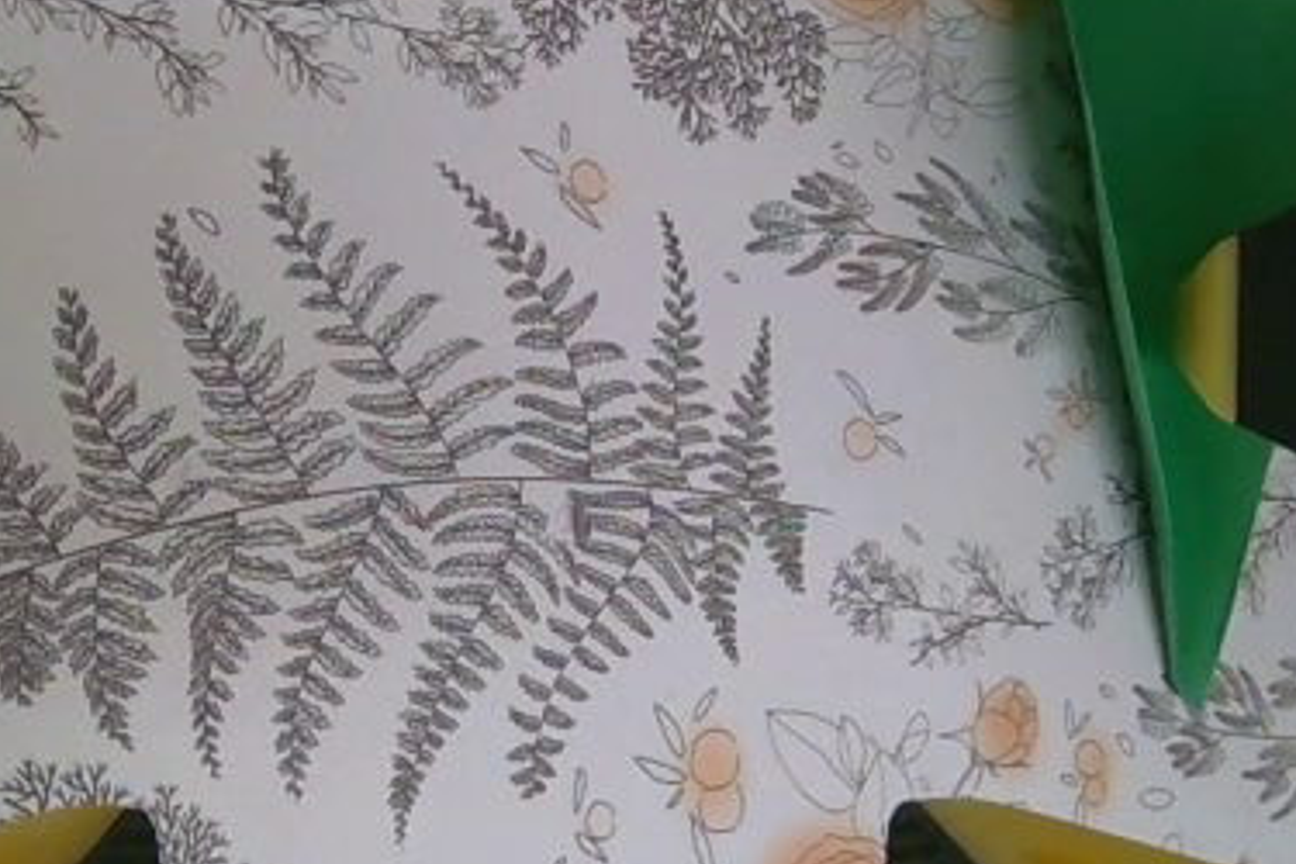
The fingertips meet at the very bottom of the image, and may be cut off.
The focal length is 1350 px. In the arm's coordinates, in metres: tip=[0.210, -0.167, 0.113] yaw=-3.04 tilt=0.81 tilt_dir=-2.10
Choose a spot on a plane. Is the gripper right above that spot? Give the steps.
Plane: pixel (1197, 22)
Going straight down, the gripper lands at: (122, 745)
Offset right in the image ≈ 0.215 m
Offset up in the image ≈ 0.137 m
Image right, in the arm's axes = (cos(yaw), sin(yaw)) = (cos(-3.04), sin(-3.04)) = (-0.995, -0.101)
Image up, in the arm's axes = (-sin(yaw), cos(yaw)) = (0.101, -0.995)
Move = offset right × image right + offset up × image up = 0.215 × (-0.995, -0.101) + 0.137 × (0.101, -0.995) = (-0.200, -0.158) m
Target = tip + move = (0.210, -0.167) + (-0.200, -0.158) = (0.010, -0.325) m
Length of the move = √((-0.200)² + (-0.158)²) = 0.255 m
Lined up (within 0.02 m)? 0.255 ≥ 0.02, so no
